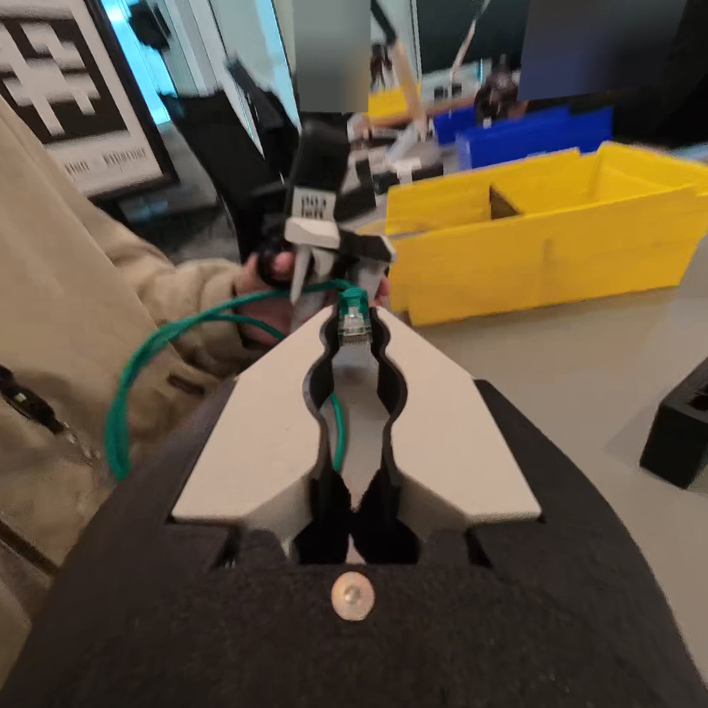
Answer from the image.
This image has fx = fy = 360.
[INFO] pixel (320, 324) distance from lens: 4.7 inches
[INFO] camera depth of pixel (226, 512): 2.6 inches
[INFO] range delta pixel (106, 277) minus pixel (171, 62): -139.7 inches
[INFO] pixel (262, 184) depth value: 44.4 inches
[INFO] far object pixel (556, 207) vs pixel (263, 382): pixel (556, 207)
